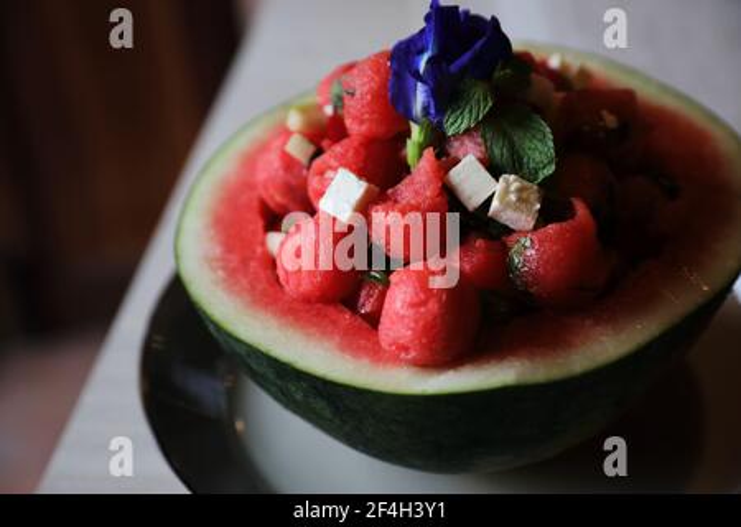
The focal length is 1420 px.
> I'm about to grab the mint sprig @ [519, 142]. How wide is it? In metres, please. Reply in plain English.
The real width of the mint sprig @ [519, 142] is roughly 0.022 metres.
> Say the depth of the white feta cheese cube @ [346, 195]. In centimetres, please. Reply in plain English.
The depth of the white feta cheese cube @ [346, 195] is 47.4 centimetres.
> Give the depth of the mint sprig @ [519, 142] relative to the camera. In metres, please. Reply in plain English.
The range from the camera to the mint sprig @ [519, 142] is 0.469 metres.
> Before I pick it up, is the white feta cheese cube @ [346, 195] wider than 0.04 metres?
No.
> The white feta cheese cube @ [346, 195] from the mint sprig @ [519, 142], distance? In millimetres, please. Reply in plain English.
The vector from the white feta cheese cube @ [346, 195] to the mint sprig @ [519, 142] has a length of 60 millimetres.
